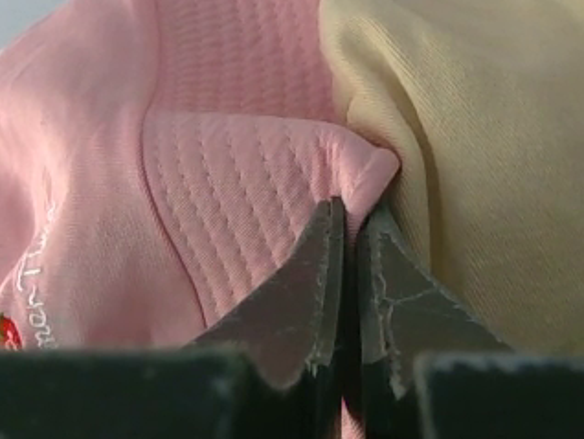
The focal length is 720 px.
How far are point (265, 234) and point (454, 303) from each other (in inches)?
2.49

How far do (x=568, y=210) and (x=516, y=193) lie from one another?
12 millimetres

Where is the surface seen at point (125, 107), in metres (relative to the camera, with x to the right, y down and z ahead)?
(-0.039, -0.027, 0.171)

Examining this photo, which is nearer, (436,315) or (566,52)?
(436,315)

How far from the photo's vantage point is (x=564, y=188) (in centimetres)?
14.2

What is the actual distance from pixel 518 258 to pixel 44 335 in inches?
3.93

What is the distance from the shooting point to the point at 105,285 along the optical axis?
0.157m

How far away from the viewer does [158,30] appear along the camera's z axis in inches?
7.21

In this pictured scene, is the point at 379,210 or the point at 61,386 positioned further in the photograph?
the point at 379,210

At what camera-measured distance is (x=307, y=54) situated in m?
0.171

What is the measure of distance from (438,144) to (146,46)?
8.3cm

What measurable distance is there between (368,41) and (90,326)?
84mm

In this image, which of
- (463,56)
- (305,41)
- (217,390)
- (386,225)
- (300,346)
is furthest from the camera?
(305,41)

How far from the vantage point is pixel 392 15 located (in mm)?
156

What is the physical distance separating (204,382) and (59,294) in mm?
131

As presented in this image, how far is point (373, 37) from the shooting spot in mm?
153

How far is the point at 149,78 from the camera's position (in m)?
0.176

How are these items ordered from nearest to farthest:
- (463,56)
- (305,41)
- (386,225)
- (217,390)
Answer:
(217,390) → (386,225) → (463,56) → (305,41)

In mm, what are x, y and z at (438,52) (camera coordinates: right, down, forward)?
(31, -35, 148)

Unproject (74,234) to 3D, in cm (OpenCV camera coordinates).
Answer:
(-4.6, 0.3, 15.9)

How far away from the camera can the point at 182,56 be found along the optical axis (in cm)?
17.8

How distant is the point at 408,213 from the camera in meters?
0.137

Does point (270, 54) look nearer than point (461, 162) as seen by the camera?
No
